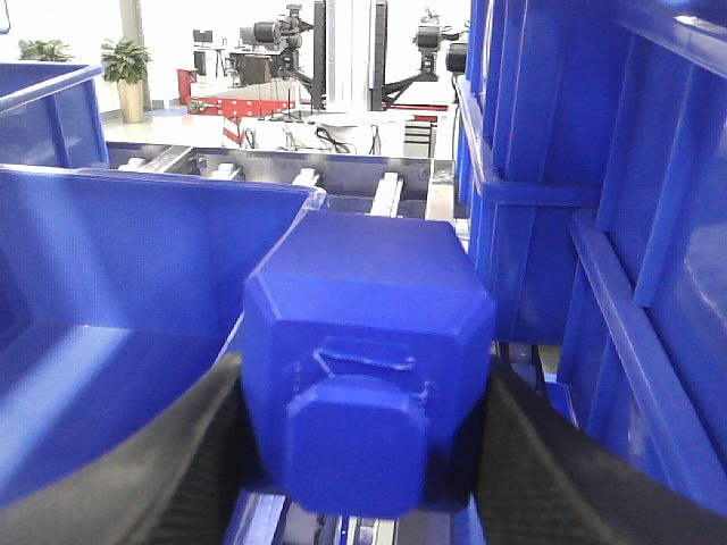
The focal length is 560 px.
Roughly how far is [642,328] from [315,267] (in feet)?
0.885

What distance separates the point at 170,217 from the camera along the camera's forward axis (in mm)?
502

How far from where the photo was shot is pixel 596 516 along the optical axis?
0.063 metres

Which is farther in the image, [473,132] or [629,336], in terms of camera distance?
[473,132]

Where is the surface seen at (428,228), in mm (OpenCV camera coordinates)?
(17, -7, 144)

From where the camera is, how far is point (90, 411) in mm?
468

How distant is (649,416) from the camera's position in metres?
0.269

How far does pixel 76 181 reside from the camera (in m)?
0.503

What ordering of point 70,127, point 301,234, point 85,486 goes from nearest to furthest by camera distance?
point 85,486
point 301,234
point 70,127

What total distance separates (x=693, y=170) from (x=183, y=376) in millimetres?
425

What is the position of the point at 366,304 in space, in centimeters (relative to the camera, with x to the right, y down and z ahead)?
(0.0, 0.8, 9.4)

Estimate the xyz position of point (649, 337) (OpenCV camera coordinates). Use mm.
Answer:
(156, 44, 309)

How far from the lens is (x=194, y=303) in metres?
0.539

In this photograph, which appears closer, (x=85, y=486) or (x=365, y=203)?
(x=85, y=486)

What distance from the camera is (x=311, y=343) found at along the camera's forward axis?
90 mm

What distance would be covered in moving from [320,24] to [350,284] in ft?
7.269

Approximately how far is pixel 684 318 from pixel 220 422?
26.8 cm

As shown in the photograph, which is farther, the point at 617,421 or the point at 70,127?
the point at 70,127

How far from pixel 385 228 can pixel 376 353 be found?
0.057 meters

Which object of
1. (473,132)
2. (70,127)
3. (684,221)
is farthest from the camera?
(70,127)

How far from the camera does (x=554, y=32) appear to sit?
40.8cm

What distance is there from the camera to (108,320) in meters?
0.566

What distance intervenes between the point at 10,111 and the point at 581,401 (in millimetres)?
745
